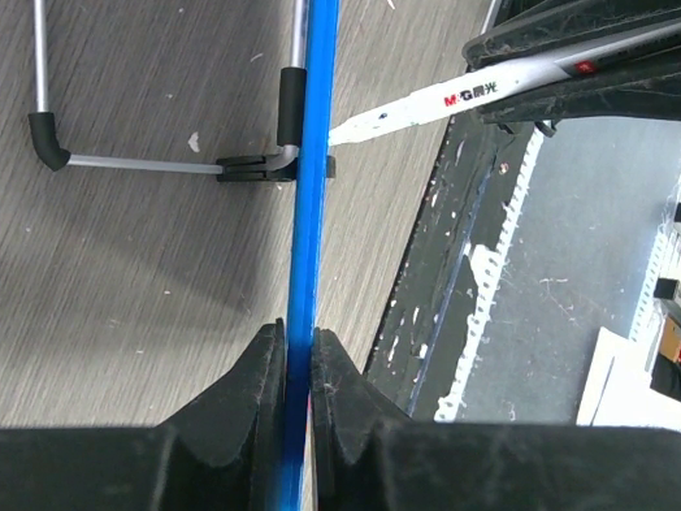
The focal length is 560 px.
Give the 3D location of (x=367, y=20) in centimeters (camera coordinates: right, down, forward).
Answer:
(1.7, -15.8, 38.2)

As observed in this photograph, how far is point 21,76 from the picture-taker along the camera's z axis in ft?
0.790

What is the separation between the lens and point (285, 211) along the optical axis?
0.352 m

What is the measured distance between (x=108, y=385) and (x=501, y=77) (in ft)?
0.778

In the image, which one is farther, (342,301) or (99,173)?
(342,301)

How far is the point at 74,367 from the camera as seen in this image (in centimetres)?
27.0

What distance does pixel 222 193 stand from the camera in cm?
31.9

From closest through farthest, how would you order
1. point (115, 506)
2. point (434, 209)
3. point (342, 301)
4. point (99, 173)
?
point (115, 506) → point (99, 173) → point (342, 301) → point (434, 209)

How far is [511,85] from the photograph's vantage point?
16.3 cm

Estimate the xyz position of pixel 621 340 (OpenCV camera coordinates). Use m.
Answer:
(0.355, 0.107, 0.731)

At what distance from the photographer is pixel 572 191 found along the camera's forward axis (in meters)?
0.608

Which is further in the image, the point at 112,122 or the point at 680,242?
the point at 680,242

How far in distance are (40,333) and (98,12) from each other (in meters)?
0.155

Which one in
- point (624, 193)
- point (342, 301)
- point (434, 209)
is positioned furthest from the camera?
point (624, 193)

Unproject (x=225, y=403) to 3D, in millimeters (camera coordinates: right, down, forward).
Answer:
(-19, 24, 91)

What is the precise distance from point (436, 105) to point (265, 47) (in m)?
0.192

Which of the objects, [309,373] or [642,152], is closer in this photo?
[309,373]

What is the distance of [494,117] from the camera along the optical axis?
6.68 inches

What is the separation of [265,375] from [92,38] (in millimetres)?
223

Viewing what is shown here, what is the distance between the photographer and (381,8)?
389 mm

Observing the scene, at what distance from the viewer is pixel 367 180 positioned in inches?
15.70

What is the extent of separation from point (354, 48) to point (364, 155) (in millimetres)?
70

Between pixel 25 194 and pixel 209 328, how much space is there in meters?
0.123
